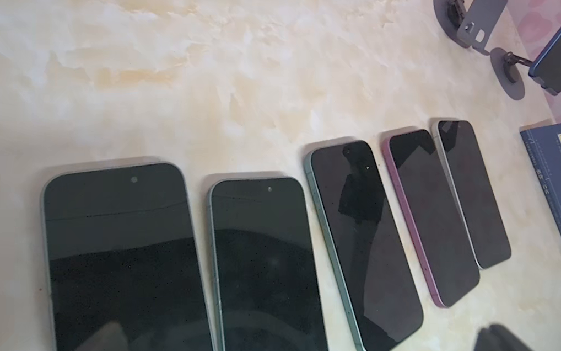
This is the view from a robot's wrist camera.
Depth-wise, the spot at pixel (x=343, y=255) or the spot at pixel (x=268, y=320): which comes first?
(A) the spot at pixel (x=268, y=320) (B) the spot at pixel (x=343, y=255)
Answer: A
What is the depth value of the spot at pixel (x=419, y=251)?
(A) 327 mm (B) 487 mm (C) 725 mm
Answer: A
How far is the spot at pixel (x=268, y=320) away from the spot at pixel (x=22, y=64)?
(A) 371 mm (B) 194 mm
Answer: B
